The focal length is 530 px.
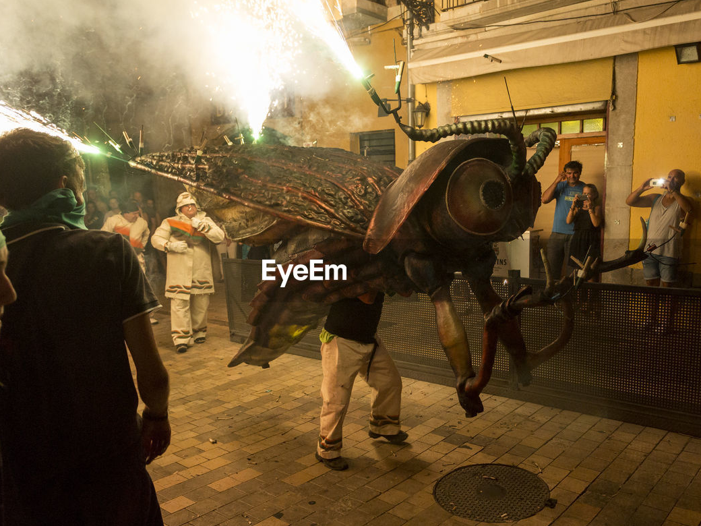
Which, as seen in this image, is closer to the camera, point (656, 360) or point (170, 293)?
point (656, 360)

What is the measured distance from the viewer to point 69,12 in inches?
201

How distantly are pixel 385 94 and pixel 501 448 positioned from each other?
870 cm

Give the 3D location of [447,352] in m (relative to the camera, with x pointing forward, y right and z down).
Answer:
(2.59, 0.48, 0.44)

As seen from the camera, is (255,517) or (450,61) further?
(450,61)

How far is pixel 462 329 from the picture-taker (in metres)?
2.56

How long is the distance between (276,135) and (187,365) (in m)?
3.77

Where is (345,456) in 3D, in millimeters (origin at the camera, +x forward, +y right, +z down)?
(4110, -38, 1502)

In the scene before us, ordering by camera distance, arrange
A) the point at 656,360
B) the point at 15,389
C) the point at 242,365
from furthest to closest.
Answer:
the point at 242,365 > the point at 656,360 > the point at 15,389

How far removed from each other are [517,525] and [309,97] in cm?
941

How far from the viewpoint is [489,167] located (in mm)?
2388

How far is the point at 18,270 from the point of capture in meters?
1.83

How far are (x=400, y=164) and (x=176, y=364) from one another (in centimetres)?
668

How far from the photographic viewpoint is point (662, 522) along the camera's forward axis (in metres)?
3.07

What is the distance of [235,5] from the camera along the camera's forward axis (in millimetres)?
6276

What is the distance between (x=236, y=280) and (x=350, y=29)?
6.59m

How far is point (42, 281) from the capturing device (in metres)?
1.85

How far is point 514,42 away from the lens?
839 centimetres

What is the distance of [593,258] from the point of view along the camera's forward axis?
2412mm

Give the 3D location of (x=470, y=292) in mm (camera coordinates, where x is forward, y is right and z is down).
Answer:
(5278, 1205, 294)

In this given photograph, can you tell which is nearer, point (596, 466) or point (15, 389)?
point (15, 389)

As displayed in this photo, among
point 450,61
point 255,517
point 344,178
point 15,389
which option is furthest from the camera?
point 450,61

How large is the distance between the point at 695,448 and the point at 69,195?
14.7ft
